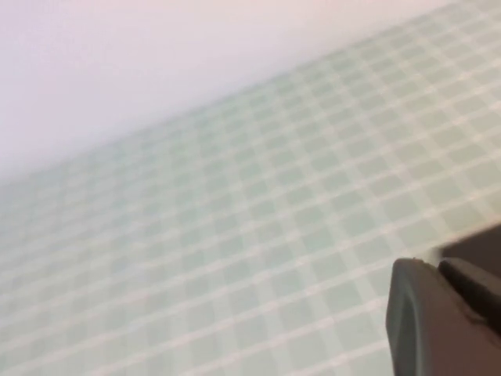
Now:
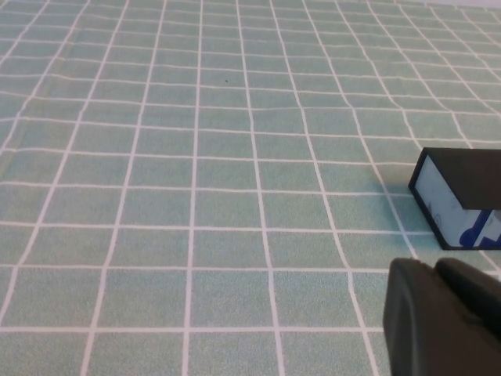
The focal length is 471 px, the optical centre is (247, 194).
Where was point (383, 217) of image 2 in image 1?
hidden
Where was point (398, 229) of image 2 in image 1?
hidden
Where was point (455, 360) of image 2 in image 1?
on the gripper
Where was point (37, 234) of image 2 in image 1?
out of view
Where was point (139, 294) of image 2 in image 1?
out of view
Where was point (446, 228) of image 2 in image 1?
hidden
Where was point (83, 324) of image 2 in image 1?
out of view
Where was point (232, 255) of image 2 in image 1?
out of view
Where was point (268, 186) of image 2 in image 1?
[335, 314]
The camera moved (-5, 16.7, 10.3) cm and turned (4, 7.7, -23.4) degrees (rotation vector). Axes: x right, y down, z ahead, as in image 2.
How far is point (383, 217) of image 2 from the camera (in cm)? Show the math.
In image 1: hidden, so can't triangulate
Estimated depth ≈ 33.7 cm
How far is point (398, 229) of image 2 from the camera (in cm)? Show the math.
In image 1: hidden, so can't triangulate
Estimated depth ≈ 32.9 cm
